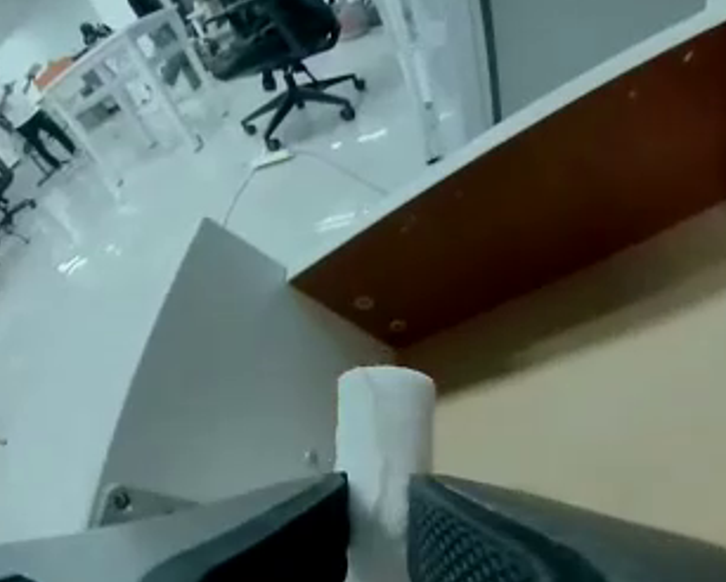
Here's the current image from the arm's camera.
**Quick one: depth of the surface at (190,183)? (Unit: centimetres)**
about 174.0 cm

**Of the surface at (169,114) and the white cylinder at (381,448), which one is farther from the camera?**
the surface at (169,114)

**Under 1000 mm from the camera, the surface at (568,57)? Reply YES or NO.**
YES

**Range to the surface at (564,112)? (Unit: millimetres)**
about 123 mm

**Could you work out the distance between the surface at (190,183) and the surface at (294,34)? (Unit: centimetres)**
about 91.9 cm

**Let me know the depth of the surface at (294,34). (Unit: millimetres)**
about 1284 mm

